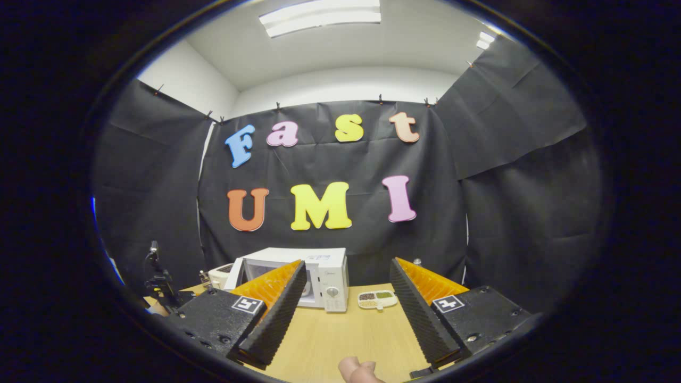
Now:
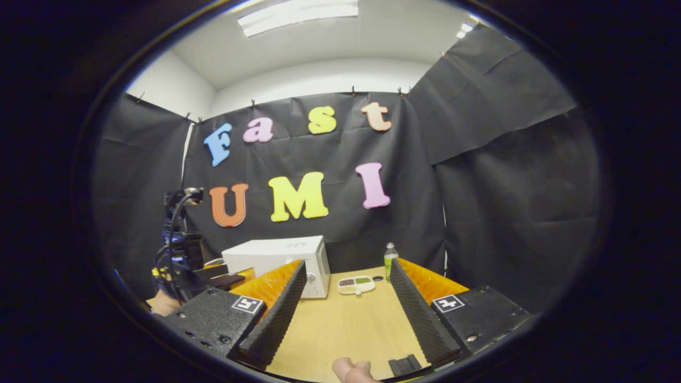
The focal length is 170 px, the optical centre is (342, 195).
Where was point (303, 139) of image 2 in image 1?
[329, 147]
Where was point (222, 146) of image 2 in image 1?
[243, 148]
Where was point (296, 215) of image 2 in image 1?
[317, 224]
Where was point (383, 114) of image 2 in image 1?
[411, 125]
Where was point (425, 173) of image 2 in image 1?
[451, 188]
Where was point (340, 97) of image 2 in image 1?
[367, 105]
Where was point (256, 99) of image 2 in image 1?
[281, 102]
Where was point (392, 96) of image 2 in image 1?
[420, 106]
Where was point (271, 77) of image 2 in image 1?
[296, 81]
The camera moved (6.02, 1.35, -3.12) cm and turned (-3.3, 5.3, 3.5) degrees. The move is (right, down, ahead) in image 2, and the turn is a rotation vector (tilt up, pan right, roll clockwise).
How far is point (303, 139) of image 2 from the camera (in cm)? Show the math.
Match in image 1: (329, 147)
Lens distortion: too large to triangulate
Depth by eye ≈ 106.8 cm
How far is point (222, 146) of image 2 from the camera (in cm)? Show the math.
Match in image 1: (243, 148)
Lens distortion: too large to triangulate
Depth by eye ≈ 96.5 cm
